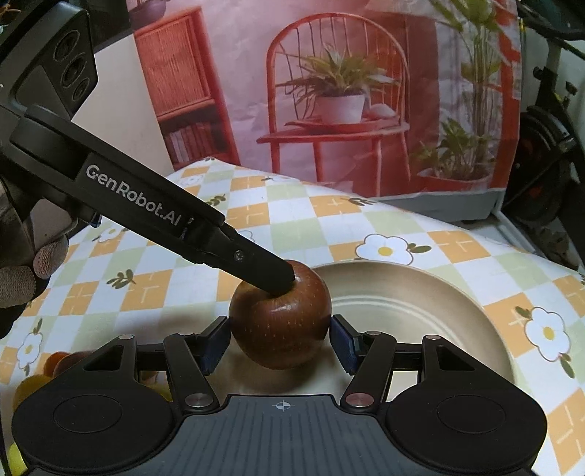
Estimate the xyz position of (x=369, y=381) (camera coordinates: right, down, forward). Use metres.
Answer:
(0.024, 0.033, 0.065)

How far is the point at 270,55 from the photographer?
0.574 meters

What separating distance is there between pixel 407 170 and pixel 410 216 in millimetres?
612

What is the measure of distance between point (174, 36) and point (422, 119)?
758 mm

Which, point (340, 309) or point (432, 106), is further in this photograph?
point (432, 106)

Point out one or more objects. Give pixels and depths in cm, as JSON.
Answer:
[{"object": "beige plate", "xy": [431, 304], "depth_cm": 17.4}, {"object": "apple", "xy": [280, 316], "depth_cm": 12.1}, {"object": "desk", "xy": [255, 216], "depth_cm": 33.6}]

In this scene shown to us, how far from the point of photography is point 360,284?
0.661ft

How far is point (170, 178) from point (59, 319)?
359 millimetres

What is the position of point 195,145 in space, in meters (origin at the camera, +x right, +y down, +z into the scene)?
(-0.250, -0.323, 0.723)

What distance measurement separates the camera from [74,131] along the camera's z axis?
5.6 centimetres

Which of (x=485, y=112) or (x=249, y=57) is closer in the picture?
(x=249, y=57)

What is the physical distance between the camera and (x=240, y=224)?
0.325 meters

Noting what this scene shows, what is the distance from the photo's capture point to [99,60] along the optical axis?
707 millimetres

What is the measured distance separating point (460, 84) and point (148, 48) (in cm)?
92.9

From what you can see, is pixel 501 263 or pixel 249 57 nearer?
pixel 501 263

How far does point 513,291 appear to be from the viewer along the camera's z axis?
179mm

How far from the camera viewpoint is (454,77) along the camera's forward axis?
22.73 inches

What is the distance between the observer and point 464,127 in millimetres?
678
